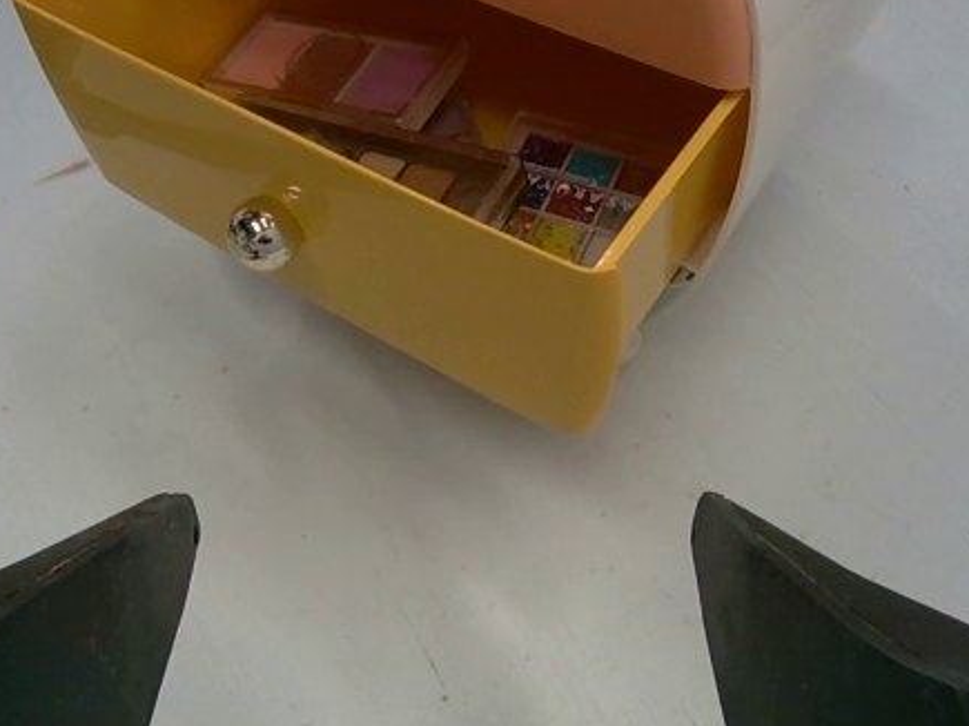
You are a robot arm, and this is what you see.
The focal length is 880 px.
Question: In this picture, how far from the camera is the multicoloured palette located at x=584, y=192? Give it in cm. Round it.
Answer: The camera is 31 centimeters from the multicoloured palette located at x=584, y=192.

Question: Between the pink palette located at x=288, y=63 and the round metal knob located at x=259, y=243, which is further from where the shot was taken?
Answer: The pink palette.

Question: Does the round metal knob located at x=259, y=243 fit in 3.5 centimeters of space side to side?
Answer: yes

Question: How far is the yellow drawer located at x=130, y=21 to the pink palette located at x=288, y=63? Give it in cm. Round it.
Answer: approx 6 centimeters

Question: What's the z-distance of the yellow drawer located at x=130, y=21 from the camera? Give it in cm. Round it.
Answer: Roughly 31 centimeters.

